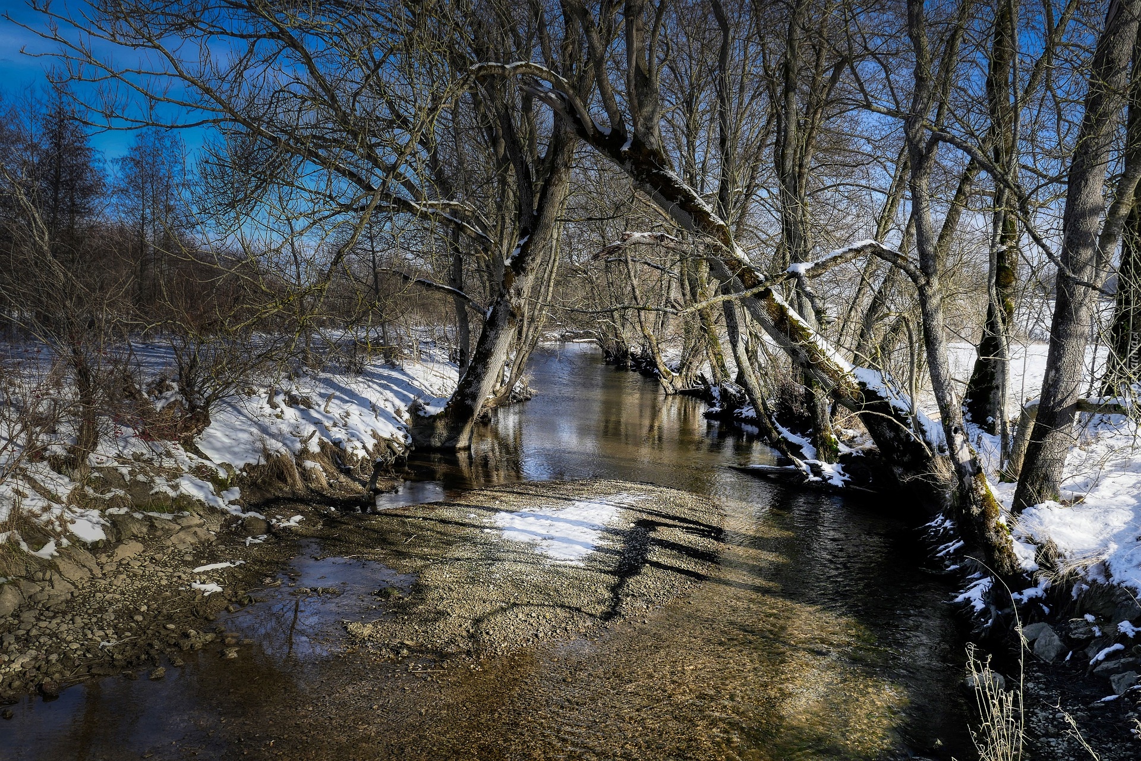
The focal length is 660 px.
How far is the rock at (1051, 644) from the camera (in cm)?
563.7
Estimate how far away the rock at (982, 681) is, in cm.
512.9
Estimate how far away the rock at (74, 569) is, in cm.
590.6
